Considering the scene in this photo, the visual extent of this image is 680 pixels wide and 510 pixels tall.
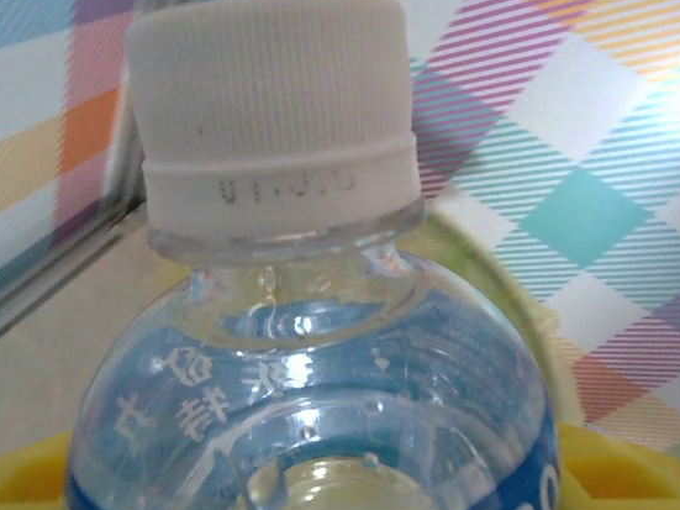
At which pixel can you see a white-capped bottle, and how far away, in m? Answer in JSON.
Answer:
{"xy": [307, 436], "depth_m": 0.062}

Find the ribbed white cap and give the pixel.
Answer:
(270, 101)

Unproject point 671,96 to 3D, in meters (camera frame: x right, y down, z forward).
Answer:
(0.279, -0.133, 0.412)

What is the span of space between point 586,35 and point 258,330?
0.443 m

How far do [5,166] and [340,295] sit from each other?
46.8 centimetres

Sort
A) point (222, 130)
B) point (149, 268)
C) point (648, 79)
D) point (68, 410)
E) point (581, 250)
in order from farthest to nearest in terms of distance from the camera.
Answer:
point (149, 268) → point (581, 250) → point (68, 410) → point (648, 79) → point (222, 130)

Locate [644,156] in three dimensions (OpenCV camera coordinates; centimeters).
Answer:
(27.6, -9.0, 44.4)

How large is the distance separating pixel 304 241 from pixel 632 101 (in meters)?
0.460

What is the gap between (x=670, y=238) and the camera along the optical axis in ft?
1.575

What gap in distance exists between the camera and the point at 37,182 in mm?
481

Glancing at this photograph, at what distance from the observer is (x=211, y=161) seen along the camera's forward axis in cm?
6.1

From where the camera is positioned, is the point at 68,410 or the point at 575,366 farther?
the point at 575,366

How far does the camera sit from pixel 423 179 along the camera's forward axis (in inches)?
20.64

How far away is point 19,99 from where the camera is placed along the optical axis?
386mm

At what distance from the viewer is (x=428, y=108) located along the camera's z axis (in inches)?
18.87

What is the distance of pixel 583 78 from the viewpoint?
1.388ft

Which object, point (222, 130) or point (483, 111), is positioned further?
point (483, 111)

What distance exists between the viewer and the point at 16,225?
19.32 inches
